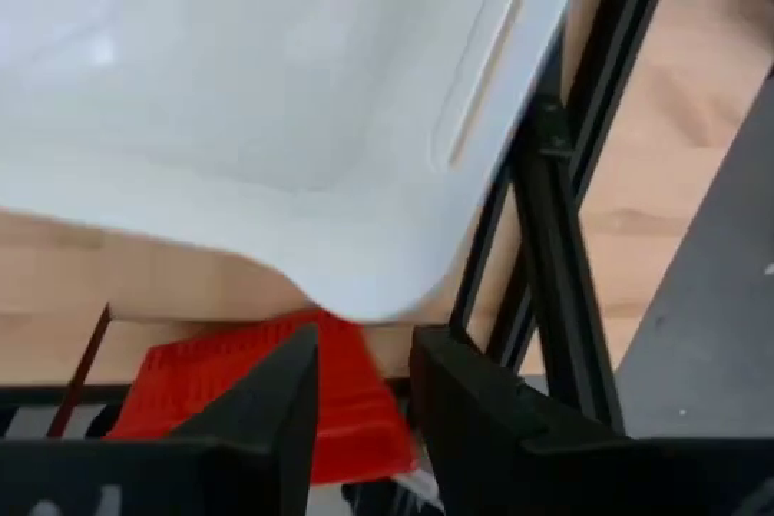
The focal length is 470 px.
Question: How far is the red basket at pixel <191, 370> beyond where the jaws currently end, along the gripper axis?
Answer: About 5 in.

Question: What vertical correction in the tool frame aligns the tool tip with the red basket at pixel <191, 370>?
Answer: Shift 4 in down.

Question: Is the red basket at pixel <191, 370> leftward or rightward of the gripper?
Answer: Going by the photo, left.

